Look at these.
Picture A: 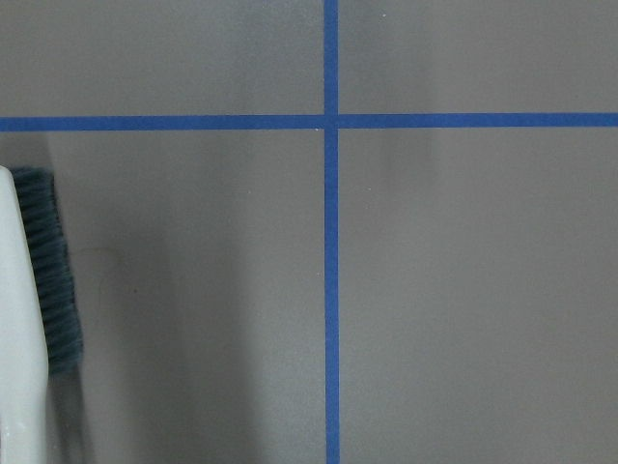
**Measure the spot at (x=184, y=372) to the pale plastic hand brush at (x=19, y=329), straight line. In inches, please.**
4.4 inches

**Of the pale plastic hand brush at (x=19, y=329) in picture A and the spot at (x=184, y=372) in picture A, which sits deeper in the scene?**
The spot at (x=184, y=372) in picture A

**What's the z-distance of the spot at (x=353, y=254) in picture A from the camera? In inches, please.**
12.8 inches

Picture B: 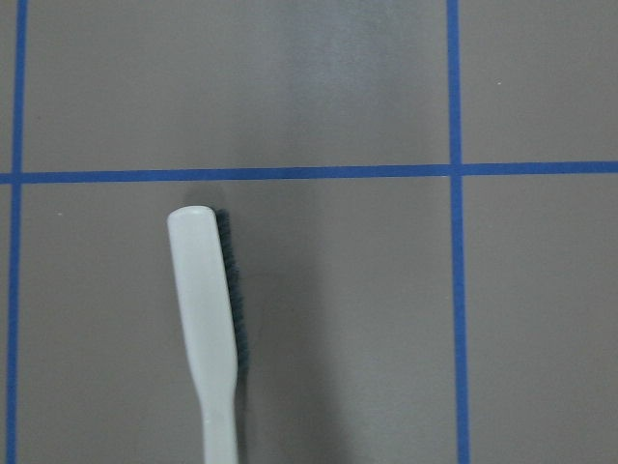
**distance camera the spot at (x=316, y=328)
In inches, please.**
15.3 inches

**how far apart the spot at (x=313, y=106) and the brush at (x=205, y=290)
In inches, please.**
7.2 inches

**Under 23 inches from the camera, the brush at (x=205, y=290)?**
Yep

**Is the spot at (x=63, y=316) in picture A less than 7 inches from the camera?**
Nope

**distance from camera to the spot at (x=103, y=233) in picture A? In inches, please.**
12.6 inches

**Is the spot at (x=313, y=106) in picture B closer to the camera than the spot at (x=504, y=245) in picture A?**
Nope

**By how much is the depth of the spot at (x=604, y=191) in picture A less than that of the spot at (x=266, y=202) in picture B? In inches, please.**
2.7 inches

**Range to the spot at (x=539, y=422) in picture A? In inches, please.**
13.2 inches

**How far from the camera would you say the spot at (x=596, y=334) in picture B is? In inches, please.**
14.6 inches

